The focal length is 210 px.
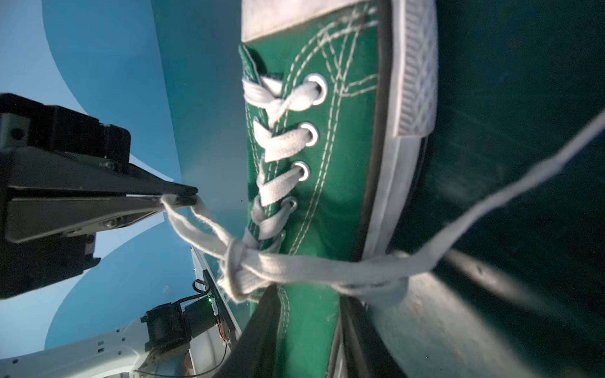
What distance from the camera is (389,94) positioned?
0.210ft

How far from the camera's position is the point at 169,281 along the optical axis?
76.8cm

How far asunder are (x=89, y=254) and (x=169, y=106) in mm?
493

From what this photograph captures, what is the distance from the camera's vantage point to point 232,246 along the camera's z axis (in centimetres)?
9.7

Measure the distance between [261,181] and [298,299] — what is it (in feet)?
0.213

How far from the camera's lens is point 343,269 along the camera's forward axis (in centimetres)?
8.3

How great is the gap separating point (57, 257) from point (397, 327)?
20.2cm

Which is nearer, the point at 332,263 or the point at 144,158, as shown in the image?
the point at 332,263

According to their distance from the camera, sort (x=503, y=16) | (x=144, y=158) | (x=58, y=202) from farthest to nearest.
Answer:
(x=144, y=158), (x=58, y=202), (x=503, y=16)

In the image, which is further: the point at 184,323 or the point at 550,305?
the point at 184,323

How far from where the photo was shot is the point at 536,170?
6.1 cm

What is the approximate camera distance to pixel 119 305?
709 millimetres

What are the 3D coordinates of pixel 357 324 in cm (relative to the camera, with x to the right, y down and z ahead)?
(1.8, 4.0, 7.3)

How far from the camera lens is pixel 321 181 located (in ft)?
0.293

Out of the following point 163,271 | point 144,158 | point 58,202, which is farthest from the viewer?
point 163,271

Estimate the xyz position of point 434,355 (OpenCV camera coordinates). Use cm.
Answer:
(5.9, 6.9, 10.3)

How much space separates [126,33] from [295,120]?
670mm

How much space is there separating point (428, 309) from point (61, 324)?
0.956 meters

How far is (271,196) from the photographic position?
94 millimetres

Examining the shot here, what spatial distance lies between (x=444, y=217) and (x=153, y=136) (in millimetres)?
712

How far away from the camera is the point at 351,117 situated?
7.1 centimetres

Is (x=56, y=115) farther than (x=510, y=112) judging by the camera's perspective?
Yes

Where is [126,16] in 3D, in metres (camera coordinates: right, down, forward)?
(-0.415, -0.380, 0.482)
